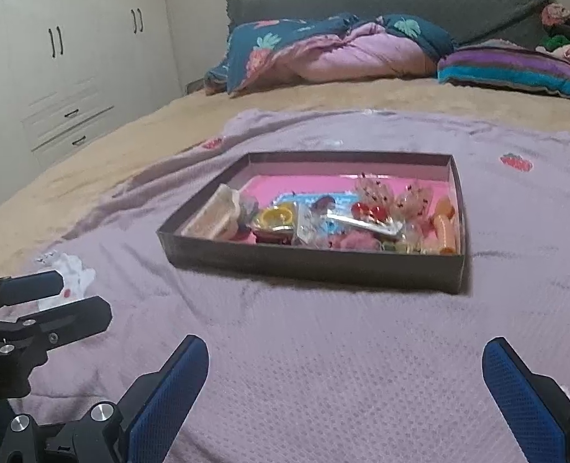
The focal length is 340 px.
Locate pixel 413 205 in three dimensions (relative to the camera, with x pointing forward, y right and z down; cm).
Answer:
(31.2, 12.3, -2.6)

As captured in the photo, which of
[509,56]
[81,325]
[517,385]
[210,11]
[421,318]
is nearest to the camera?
[517,385]

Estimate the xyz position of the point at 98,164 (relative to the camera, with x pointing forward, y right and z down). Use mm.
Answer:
(911, -572, -204)

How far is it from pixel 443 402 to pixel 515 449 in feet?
0.186

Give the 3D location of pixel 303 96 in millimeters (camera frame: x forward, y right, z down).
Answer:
(1126, 53, -471)

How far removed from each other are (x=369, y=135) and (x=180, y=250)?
0.415 metres

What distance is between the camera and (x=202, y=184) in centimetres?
52.1

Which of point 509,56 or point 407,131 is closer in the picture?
point 407,131

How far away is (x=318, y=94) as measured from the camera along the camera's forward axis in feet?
3.720

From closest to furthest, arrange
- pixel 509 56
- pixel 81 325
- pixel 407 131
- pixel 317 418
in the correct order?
pixel 81 325 < pixel 317 418 < pixel 407 131 < pixel 509 56

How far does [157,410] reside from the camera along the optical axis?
0.078 metres

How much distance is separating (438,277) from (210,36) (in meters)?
2.842

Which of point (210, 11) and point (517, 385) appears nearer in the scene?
point (517, 385)

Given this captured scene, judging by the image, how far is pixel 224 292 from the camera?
307 millimetres

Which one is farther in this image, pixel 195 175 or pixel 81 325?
pixel 195 175

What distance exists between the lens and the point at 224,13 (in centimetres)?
228.5

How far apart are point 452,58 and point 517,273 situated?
3.768 ft

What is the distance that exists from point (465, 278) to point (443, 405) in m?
0.125

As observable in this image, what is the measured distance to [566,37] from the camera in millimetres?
1076

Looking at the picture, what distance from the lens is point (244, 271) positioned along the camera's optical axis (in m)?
0.323

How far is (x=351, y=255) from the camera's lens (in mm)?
267

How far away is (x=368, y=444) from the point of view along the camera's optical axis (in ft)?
0.535

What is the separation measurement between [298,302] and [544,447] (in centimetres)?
23.1
